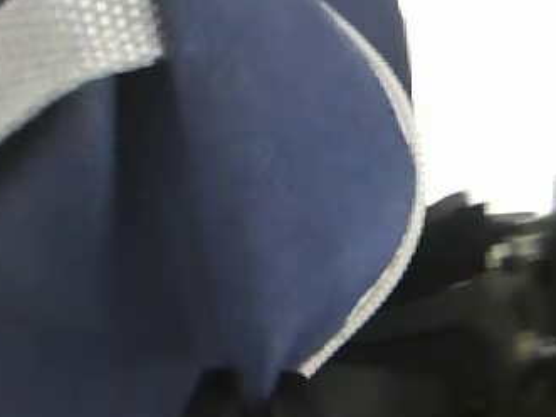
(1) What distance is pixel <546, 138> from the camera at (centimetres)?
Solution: 56.5 cm
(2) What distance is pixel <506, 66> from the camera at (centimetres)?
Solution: 54.9 cm
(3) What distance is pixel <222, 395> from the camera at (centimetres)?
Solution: 10.5 cm
